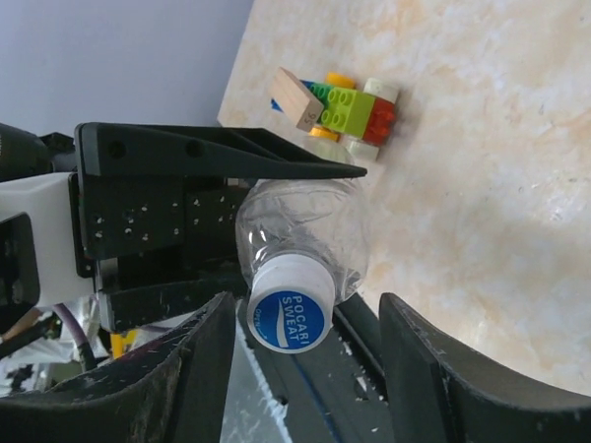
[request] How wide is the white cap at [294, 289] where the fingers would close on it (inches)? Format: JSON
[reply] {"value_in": 1.1}
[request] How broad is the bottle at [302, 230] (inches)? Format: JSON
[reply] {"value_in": 2.3}
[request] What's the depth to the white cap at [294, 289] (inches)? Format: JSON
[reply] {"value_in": 5.5}
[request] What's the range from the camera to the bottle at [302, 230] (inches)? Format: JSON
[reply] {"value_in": 7.1}
